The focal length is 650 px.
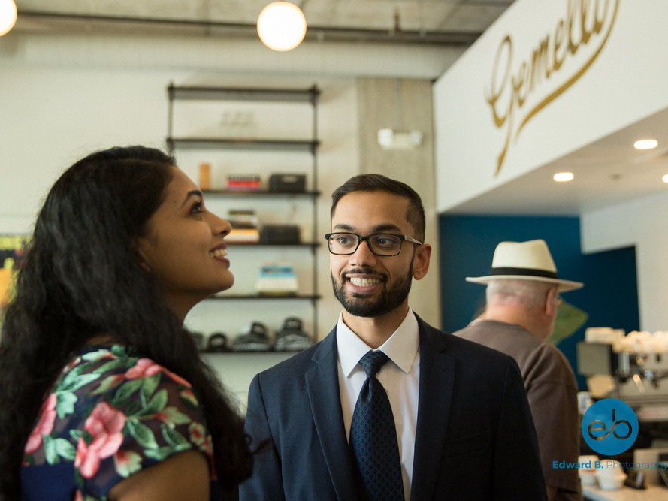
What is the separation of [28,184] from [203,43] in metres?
1.79

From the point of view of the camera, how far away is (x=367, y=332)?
59.4 inches

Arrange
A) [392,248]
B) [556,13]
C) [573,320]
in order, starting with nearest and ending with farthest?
[392,248] < [556,13] < [573,320]

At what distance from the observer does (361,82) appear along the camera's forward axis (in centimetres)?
555

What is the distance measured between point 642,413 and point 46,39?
4.57 m

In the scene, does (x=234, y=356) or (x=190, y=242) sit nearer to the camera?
(x=190, y=242)

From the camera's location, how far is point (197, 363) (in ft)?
3.12

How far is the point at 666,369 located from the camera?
3.27 meters

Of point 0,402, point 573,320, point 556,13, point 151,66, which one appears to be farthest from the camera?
point 151,66

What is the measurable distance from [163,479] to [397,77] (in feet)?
16.8

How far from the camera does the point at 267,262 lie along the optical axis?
5.31 meters

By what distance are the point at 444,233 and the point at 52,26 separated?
3.61m

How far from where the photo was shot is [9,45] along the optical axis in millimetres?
4719

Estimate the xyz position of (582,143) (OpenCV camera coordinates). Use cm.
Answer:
(122, -52, 319)

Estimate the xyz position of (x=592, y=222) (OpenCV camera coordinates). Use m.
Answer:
(2.25, -0.24, 5.68)

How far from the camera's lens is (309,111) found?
5.55 metres

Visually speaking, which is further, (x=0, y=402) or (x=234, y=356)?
(x=234, y=356)

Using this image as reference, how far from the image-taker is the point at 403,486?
4.39 feet

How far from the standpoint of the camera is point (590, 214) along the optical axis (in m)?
5.72

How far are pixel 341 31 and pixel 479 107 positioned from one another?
1.32 m

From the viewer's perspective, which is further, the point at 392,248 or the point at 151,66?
the point at 151,66

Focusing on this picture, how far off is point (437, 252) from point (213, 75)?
7.75ft

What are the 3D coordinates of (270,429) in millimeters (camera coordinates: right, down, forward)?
(-141, 399, 1456)
